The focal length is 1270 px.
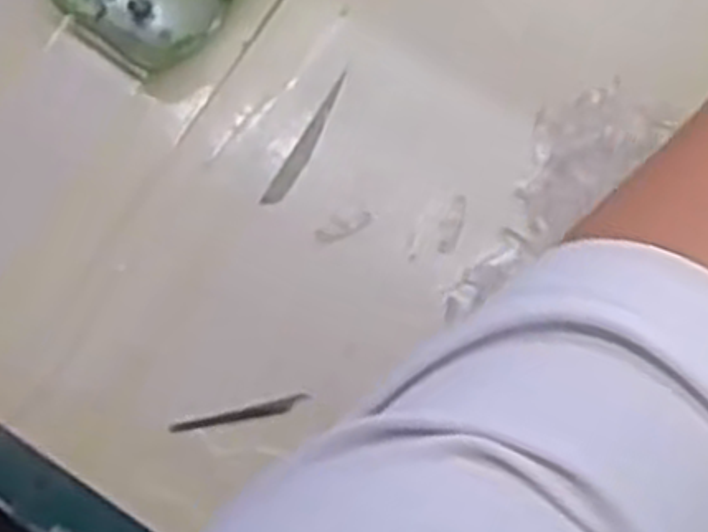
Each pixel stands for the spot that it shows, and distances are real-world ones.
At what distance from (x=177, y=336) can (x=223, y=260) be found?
0.027 m

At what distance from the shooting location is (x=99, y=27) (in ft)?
1.359

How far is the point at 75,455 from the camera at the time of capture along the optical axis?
391 millimetres

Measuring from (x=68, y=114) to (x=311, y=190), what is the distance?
0.083 metres

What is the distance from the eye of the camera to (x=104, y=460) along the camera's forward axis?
1.279 feet

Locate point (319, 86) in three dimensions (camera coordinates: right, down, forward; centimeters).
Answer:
(-1.1, -5.8, 40.7)

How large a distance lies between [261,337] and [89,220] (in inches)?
2.67

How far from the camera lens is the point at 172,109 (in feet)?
1.348

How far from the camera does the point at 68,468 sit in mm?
391

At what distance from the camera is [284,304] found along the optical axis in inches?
15.40

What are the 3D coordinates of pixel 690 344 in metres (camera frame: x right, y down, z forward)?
(0.059, 0.014, 0.223)

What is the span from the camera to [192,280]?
39.8 cm

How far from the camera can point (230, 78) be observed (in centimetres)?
41.1

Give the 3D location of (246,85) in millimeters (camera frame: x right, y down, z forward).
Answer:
(-35, -59, 410)

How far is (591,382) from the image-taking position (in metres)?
0.226
